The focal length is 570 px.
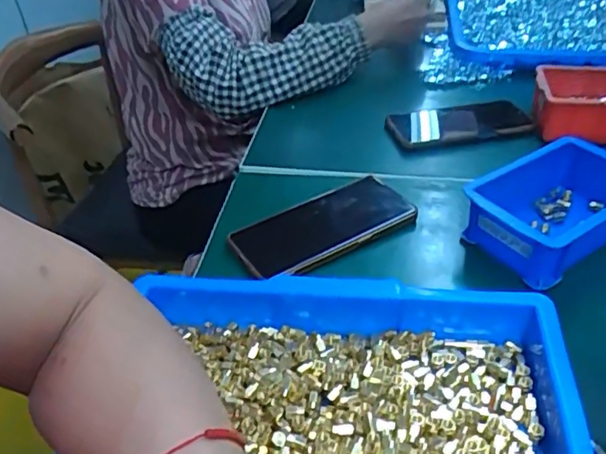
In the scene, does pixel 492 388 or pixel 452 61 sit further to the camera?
pixel 452 61

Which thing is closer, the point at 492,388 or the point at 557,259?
the point at 492,388

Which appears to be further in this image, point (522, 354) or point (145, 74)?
point (145, 74)

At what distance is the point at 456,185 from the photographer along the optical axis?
55.5 cm

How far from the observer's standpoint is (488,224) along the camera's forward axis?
0.46 meters

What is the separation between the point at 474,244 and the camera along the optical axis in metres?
0.49

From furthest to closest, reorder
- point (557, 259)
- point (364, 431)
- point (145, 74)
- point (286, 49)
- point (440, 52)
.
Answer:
point (145, 74) → point (440, 52) → point (286, 49) → point (557, 259) → point (364, 431)

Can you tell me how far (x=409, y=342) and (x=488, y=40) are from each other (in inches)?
24.40

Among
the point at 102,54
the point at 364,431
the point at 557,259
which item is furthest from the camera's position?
the point at 102,54

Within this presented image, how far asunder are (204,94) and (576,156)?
17.86 inches

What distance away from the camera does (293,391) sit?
35.8 cm

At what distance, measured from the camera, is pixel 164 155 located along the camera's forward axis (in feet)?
3.31

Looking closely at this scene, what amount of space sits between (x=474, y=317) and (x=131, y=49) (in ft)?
2.46

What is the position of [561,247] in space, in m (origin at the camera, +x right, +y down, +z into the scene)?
(0.190, 0.015, 0.408)

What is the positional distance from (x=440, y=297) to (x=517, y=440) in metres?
0.10

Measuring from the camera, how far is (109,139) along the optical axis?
154.9 centimetres

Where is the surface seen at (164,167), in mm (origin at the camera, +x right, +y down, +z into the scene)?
(-247, -106, 1018)

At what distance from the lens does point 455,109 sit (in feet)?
2.31

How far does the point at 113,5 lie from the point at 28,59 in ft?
2.15

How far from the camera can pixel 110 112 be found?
1.50 meters

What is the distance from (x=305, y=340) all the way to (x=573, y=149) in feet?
1.01

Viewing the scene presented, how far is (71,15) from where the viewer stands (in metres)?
1.19

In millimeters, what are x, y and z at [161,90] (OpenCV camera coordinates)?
(-234, -226, 945)
